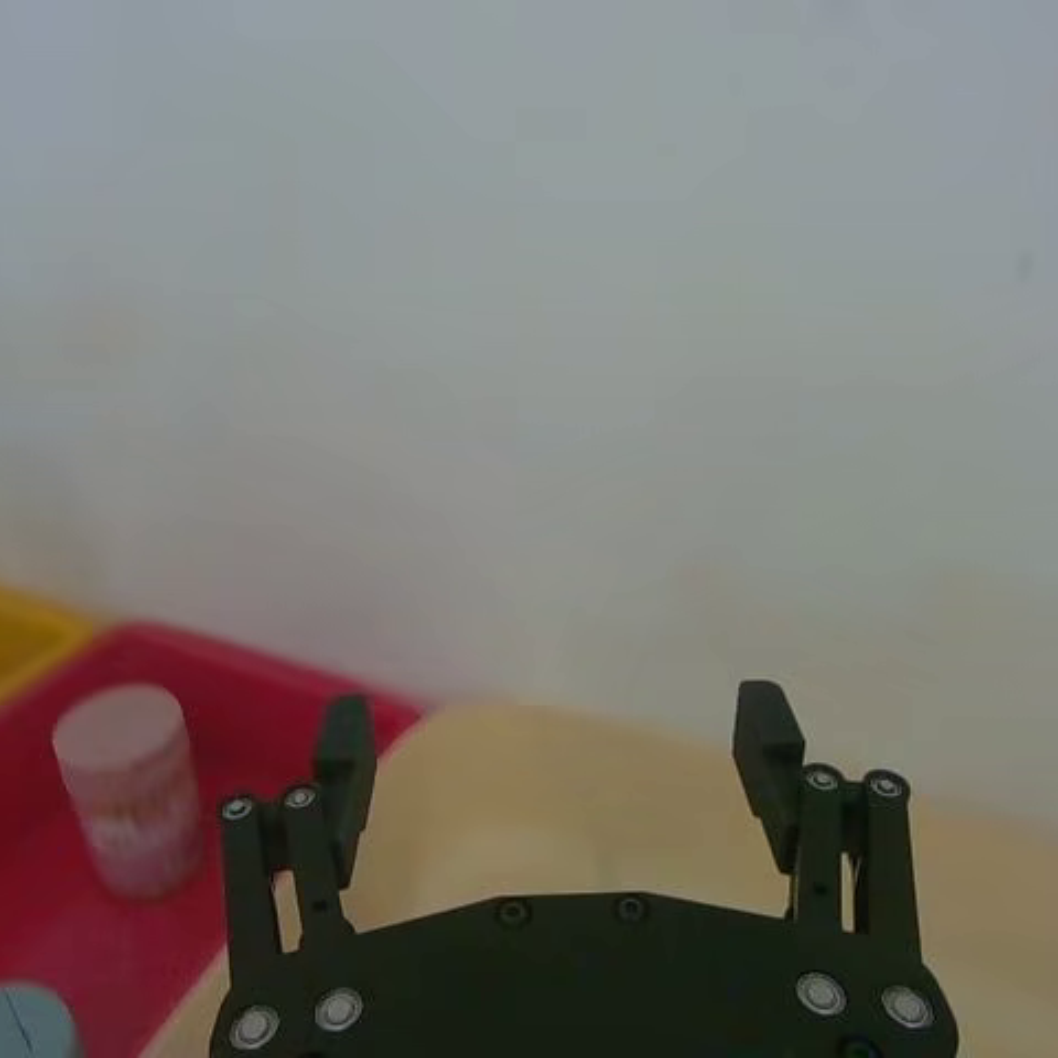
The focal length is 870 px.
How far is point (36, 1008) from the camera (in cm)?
24.6
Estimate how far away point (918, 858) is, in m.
0.336
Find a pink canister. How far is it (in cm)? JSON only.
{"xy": [122, 743], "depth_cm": 34.4}
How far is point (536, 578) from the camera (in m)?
0.365
